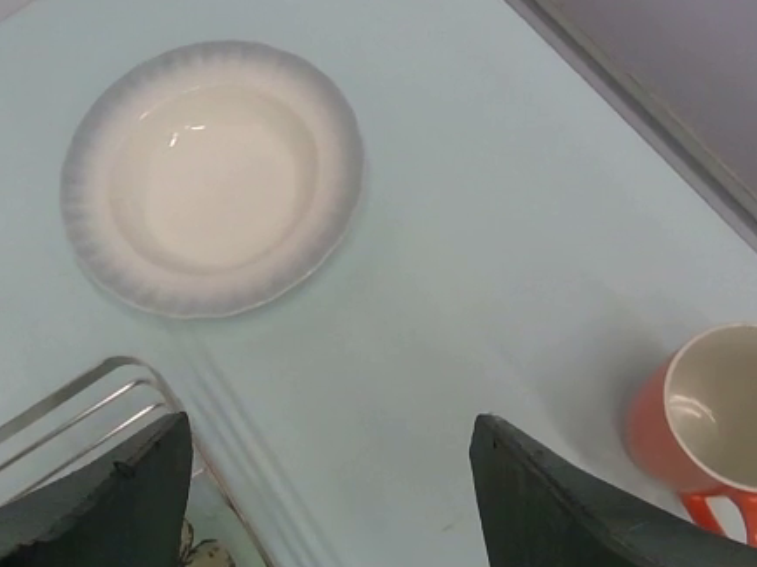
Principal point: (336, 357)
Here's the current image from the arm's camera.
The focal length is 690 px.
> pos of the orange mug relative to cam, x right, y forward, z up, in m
[0.229, 0.387, -0.036]
